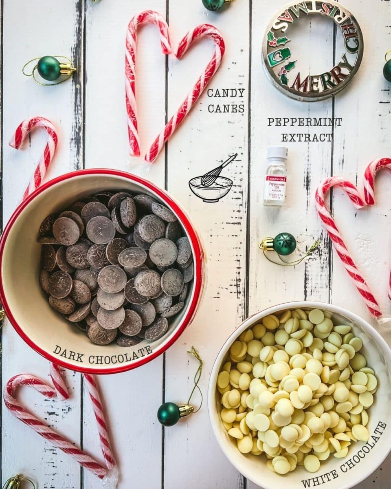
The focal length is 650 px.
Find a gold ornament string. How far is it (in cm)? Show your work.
Location: (196, 375)
Endpoints: (193, 346), (197, 411)
Apparent size = √((197 - 193)² + (411 - 346)²) = 65 px
True size ≈ 5.5 cm
Distance from the camera = focal length × true size / apparent size = 650 × 5.5 / 65 = 55.0 cm
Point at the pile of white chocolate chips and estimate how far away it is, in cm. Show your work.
Location: (296, 389)
Endpoints: (269, 469), (324, 312)
Apparent size = √((324 - 269)² + (469 - 312)²) = 166 px
True size ≈ 12.9 cm
Distance from the camera = focal length × true size / apparent size = 650 × 12.9 / 166 = 50.5 cm
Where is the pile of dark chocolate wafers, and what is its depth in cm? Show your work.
Location: (116, 266)
Endpoints: (54, 213), (172, 316)
Apparent size = √((172 - 54)² + (316 - 213)²) = 157 px
True size ≈ 12.1 cm
Distance from the camera = focal length × true size / apparent size = 650 × 12.1 / 157 = 50.1 cm
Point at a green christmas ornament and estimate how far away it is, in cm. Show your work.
Location: (181, 410)
Endpoints: (167, 425), (202, 360)
Apparent size = √((202 - 167)² + (425 - 360)²) = 74 px
True size ≈ 6.1 cm
Distance from the camera = focal length × true size / apparent size = 650 × 6.1 / 74 = 53.6 cm
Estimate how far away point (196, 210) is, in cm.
54.7
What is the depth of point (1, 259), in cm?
46.5
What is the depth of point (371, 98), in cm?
54.3
